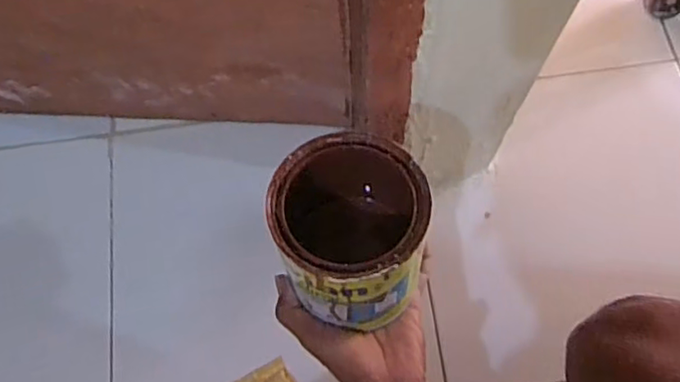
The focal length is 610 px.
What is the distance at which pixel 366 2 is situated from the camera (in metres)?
0.46

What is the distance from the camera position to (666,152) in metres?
0.81

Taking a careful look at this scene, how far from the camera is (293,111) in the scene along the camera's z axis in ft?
2.52

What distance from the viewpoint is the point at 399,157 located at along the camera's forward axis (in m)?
0.40

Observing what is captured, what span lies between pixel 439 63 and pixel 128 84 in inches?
15.87

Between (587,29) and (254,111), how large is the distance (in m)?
0.48

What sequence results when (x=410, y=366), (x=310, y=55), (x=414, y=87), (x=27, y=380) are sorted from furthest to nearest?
(x=27, y=380) → (x=310, y=55) → (x=414, y=87) → (x=410, y=366)

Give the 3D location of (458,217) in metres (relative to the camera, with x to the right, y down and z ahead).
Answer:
(0.152, 0.034, 0.776)

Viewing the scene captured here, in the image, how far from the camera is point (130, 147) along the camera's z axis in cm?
82.3

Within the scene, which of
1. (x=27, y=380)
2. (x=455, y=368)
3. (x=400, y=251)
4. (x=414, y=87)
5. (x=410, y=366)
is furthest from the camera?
(x=27, y=380)

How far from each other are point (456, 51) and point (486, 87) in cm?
8.5

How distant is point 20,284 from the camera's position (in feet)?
2.83

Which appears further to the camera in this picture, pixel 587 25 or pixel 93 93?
pixel 587 25

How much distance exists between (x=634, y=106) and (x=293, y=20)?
505 mm

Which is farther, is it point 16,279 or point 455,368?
point 16,279

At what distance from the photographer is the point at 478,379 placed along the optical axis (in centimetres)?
71.3

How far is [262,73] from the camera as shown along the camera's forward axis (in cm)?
69.2

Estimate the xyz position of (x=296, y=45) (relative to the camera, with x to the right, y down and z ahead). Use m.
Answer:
(-0.046, -0.153, 0.638)

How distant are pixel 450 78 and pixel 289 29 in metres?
0.17

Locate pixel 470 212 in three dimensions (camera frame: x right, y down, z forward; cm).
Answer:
(16.8, 2.8, 77.9)

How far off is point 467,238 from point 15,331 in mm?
639

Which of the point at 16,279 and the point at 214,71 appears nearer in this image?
the point at 214,71

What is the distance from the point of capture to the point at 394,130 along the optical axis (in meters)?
0.65
